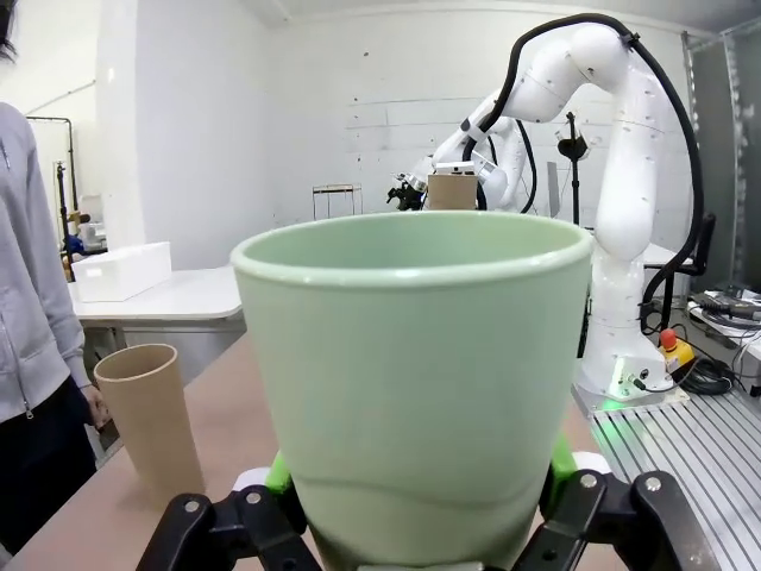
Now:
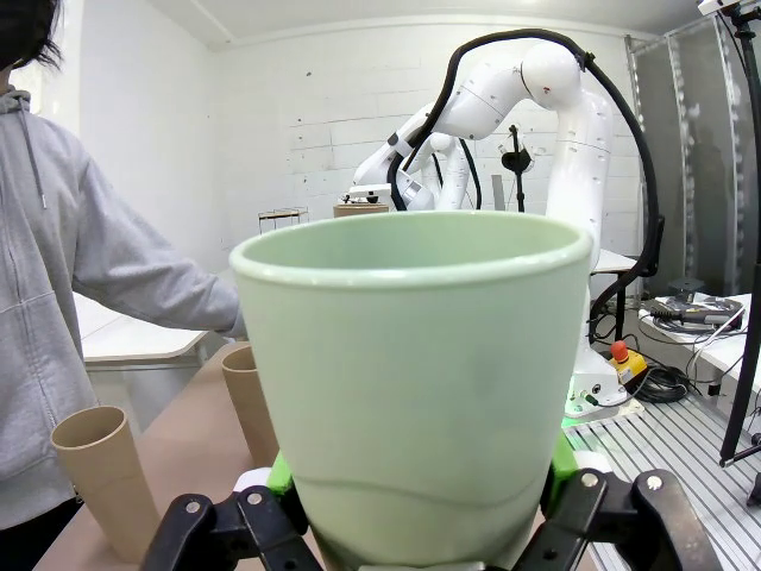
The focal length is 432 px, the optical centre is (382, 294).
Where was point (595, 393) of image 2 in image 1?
[642, 378]
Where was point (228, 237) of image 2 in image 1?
[280, 211]
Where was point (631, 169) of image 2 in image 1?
[683, 166]
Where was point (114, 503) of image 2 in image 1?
[154, 442]
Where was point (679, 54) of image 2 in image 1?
[735, 53]
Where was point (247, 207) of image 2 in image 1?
[301, 182]
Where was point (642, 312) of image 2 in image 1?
[691, 304]
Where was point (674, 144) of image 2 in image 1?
[728, 144]
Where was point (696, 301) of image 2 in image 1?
[744, 297]
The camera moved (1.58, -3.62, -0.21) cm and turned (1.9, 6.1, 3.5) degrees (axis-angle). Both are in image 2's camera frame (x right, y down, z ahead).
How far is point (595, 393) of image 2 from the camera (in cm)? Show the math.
In image 1: (642, 378)
Lens distortion: too large to triangulate
Estimated depth ≈ 80.8 cm
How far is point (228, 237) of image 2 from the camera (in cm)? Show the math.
In image 1: (280, 211)
Lens distortion: small
With the camera's turn undone = (280, 211) rotated by (-1.9, -6.1, -3.5) degrees = (226, 231)
Disparity in y = 231 - 237 = -6 px, too small to triangulate
Estimated depth ≈ 357.2 cm
